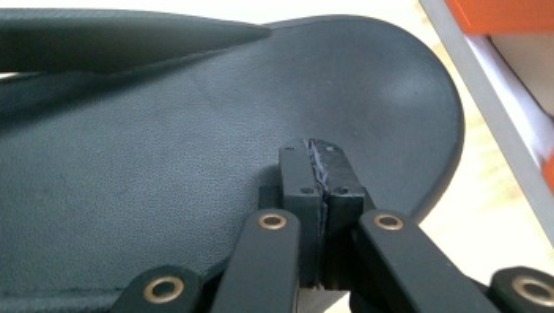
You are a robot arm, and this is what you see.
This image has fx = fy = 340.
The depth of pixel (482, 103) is 16.5 cm.
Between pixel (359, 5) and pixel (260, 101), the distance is 8.4 cm.
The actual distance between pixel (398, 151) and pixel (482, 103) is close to 6.3 cm.
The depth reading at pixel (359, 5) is 17.2 cm.
